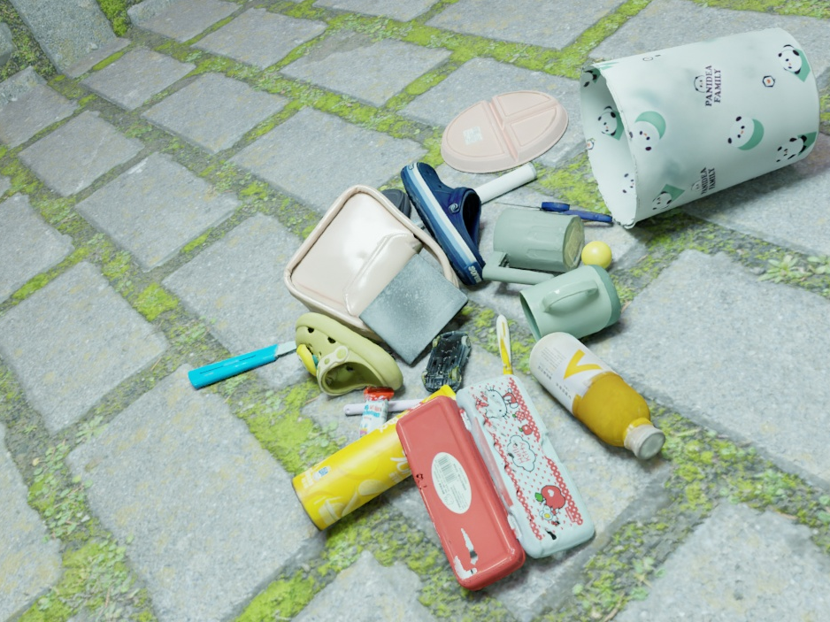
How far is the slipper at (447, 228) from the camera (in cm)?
119.8
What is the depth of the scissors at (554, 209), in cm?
115.8
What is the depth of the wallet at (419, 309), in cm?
108.9
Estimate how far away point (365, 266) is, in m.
1.095
